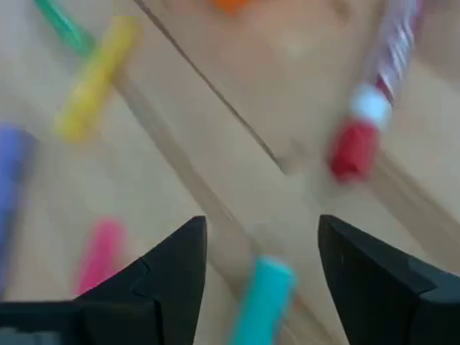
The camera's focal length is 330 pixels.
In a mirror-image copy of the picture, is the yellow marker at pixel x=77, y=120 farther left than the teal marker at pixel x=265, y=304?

No.

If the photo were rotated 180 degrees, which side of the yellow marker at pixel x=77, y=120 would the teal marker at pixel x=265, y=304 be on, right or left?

Left.

